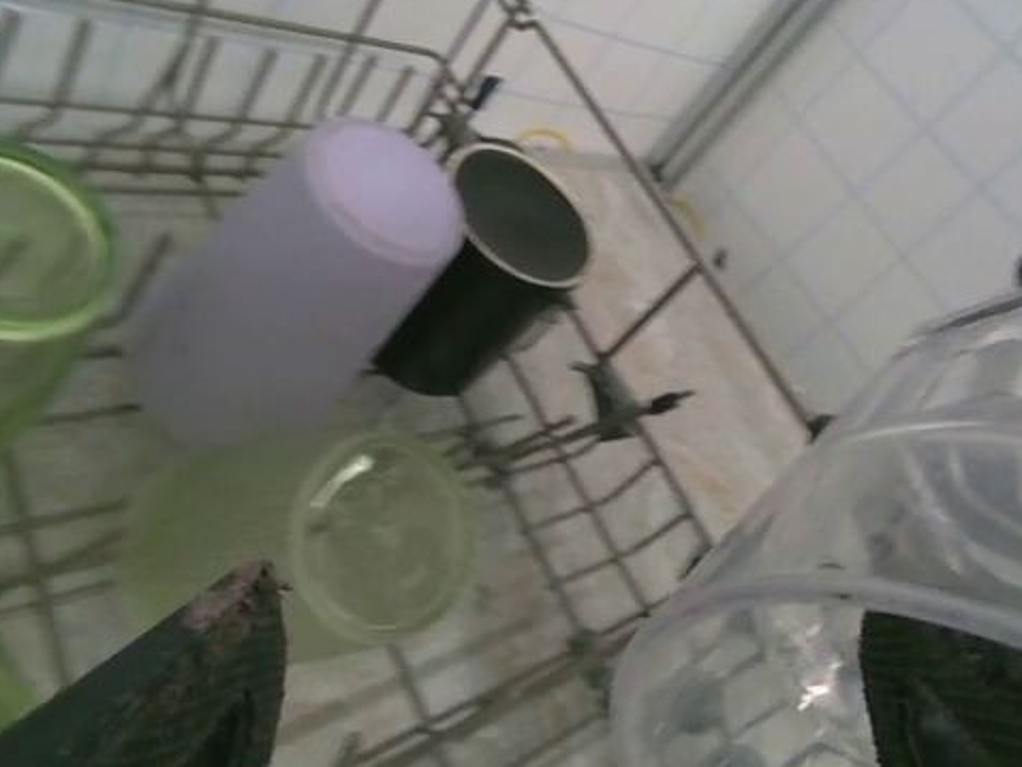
Which way would a fan aimed from the black mug at <520, 257> at the lilac tumbler at <251, 340> push the air, right or left as seen by the camera?
[a] right [b] left
Answer: b
After a left-right mirror of this image, would the lilac tumbler at <251, 340> sit in the right or left half?
[a] left [b] right
Answer: b
When the dish rack at <165, 86> is dragged toward the photo's centre, which side of it leads, left or right?
[a] left [b] right
Answer: b
Which way, left or right, is the wrong direction to pan the camera to centre the dish rack at <165, 86>?
[a] left [b] right
Answer: b
